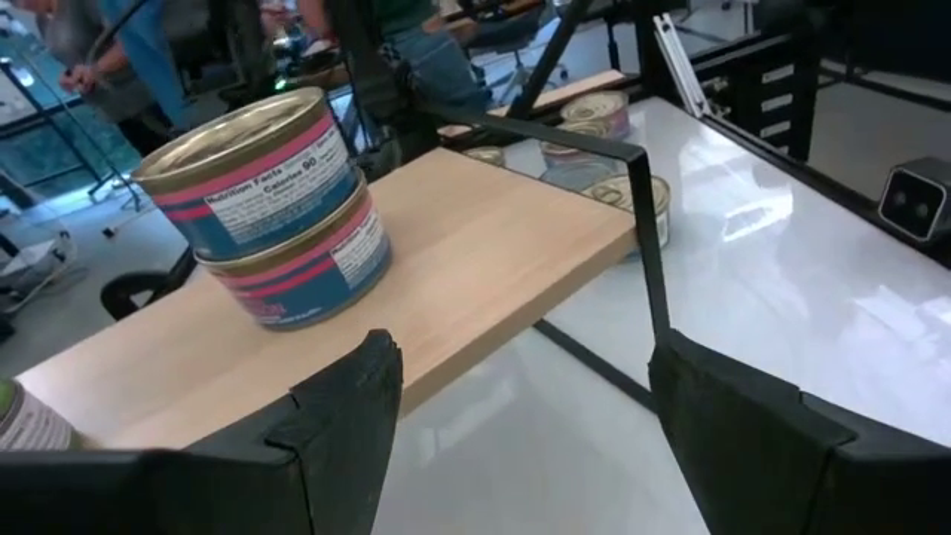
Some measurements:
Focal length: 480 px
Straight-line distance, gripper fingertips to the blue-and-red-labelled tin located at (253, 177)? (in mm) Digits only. 134
